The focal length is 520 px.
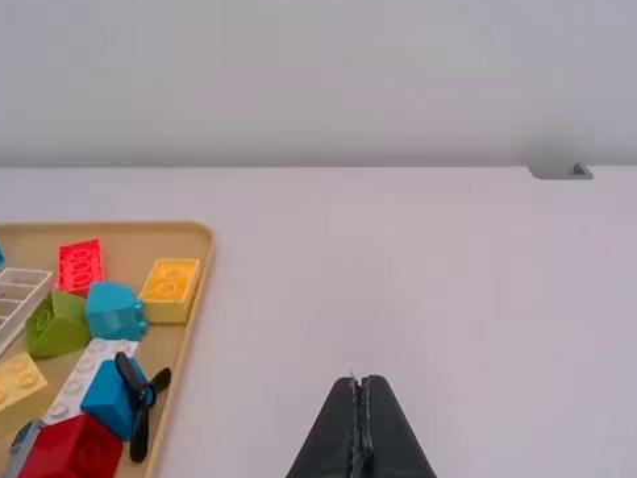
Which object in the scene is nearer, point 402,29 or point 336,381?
point 336,381

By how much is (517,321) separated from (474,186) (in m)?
0.20

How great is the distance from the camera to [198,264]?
0.40 m

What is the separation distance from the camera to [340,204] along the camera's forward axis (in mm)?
498

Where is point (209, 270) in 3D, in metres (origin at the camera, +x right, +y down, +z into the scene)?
(-0.086, 0.025, 0.420)

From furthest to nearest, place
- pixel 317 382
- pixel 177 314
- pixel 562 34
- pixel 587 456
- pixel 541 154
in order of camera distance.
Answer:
pixel 541 154
pixel 562 34
pixel 177 314
pixel 317 382
pixel 587 456

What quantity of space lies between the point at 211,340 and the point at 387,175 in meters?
0.27

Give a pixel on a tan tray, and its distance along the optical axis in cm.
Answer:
(167,345), 35.3 cm

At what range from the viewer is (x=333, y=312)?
37.7 cm

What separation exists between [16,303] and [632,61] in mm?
607

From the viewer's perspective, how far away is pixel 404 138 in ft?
1.88

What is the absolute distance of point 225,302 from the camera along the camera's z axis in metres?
0.39

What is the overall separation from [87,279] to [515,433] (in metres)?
0.31

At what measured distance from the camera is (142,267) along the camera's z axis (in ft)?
1.38

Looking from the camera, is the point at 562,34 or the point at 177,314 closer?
the point at 177,314

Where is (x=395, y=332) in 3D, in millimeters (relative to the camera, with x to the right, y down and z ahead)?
(54, 65, 359)

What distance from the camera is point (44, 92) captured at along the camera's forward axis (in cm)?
55.1

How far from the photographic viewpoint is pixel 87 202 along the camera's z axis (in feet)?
1.68
